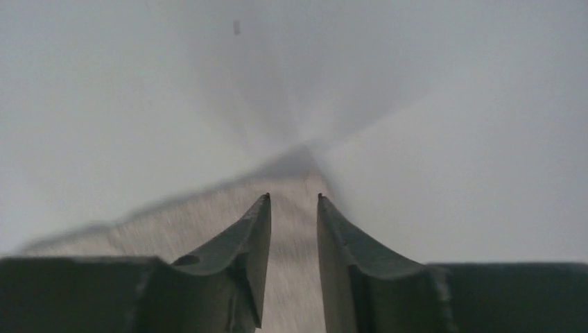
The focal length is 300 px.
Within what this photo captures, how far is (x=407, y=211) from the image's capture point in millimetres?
175

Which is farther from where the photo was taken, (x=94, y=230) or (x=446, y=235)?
(x=94, y=230)

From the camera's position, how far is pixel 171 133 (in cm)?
17.7

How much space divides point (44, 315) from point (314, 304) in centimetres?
19.2

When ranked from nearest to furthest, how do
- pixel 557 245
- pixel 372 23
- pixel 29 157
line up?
pixel 372 23 < pixel 557 245 < pixel 29 157

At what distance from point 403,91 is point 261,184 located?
95 millimetres

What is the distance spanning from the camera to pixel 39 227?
0.681 feet

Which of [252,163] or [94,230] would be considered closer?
[252,163]

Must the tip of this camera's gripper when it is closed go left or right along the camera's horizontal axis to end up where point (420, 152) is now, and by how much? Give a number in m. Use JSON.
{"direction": "right", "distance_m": 0.070}

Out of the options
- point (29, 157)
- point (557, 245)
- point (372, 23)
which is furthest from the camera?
point (29, 157)

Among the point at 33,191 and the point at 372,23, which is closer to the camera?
the point at 372,23

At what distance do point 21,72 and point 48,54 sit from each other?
22mm

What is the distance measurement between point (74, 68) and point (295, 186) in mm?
146

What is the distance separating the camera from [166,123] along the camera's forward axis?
0.577 ft

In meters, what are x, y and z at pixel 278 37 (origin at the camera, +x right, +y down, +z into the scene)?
(-0.010, -0.068, 0.156)

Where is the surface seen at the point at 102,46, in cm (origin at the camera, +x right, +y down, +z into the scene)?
(-11.0, -6.8, 16.7)

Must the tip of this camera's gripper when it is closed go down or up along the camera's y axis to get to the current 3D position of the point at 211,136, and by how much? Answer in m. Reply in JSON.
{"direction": "up", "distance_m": 0.035}

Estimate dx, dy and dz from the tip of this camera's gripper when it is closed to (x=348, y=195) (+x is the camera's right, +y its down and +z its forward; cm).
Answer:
(3.2, 0.0, 2.7)

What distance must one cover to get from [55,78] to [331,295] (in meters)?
0.20

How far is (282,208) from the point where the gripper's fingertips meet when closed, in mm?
35

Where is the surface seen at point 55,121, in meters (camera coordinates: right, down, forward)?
(-0.150, -0.028, 0.183)

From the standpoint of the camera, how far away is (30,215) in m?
0.21

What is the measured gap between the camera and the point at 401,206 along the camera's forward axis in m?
0.17

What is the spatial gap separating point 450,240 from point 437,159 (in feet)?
0.17

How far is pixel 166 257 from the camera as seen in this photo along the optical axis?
0.20 m

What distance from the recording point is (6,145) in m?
0.19

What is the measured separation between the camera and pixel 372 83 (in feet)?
0.52
